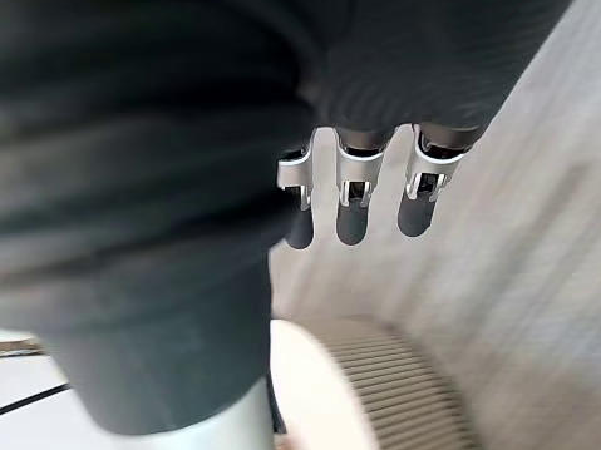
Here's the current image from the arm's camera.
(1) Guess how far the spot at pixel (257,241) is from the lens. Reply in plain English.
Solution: Close to 6.3 centimeters.
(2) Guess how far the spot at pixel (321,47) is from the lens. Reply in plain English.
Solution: Close to 6.3 centimeters.
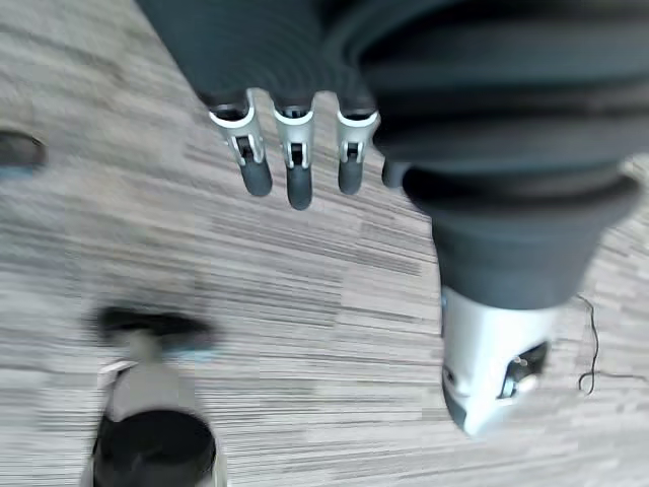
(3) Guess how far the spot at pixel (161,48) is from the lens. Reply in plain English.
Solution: Close to 50.8 centimeters.
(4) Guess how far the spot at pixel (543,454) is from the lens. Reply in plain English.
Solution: Close to 120.3 centimeters.
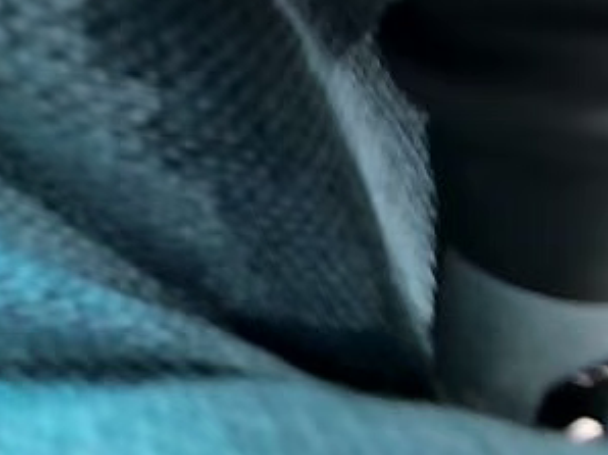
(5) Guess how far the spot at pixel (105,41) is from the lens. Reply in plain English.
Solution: Close to 7.1 centimeters.
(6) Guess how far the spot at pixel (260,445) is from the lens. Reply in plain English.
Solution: Close to 6.6 centimeters.
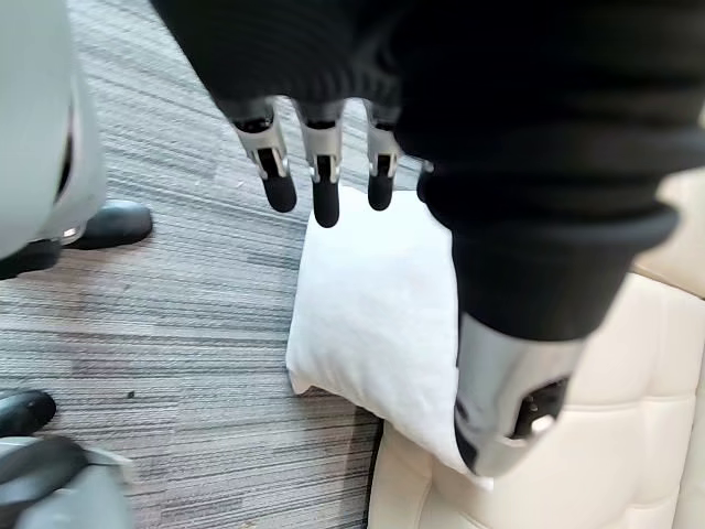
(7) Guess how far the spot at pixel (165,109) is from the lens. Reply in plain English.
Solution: Close to 52.1 centimeters.
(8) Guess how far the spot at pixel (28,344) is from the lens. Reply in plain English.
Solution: Close to 45.0 centimeters.
